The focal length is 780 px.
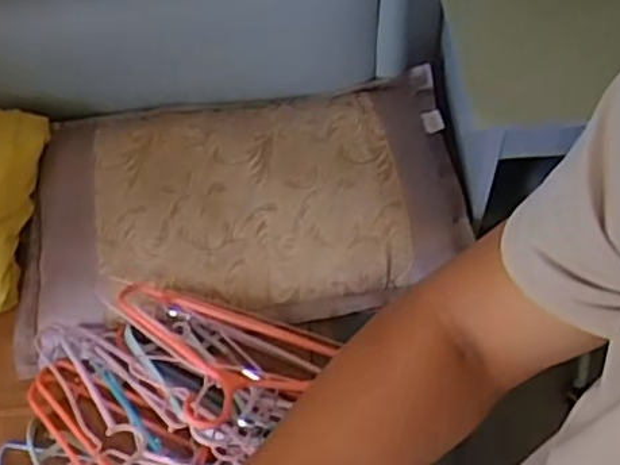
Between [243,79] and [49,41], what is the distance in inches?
14.02

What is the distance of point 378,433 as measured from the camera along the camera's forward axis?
486 mm

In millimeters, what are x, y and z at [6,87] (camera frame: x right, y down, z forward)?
(-516, -246, 1335)

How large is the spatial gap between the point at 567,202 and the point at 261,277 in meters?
0.85

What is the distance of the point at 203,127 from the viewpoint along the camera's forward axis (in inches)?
52.70

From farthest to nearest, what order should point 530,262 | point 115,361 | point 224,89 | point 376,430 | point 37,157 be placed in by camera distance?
point 224,89 > point 37,157 > point 115,361 > point 376,430 > point 530,262

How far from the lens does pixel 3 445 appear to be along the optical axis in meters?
1.11

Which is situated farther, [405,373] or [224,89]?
[224,89]

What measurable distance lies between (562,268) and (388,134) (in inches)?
37.54

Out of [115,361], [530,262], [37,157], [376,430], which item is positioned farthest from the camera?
[37,157]

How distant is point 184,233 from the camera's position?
1.22 m

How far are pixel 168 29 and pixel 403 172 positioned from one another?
1.510ft

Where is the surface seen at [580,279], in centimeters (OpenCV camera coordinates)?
(13.3, 2.3, 38.3)

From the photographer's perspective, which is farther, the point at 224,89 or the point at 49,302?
the point at 224,89

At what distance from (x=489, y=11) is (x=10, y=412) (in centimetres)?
97.7

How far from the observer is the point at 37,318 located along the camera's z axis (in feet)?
3.91

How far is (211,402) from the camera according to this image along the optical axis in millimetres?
1081

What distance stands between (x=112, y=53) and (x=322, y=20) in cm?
36.5

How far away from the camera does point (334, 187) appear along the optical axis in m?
1.25

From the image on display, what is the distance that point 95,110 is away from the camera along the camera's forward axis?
1.42 metres

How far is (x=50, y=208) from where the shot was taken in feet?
4.04

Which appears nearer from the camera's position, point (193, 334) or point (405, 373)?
point (405, 373)

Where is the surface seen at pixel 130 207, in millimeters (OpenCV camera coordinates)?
(-286, -40, 1251)
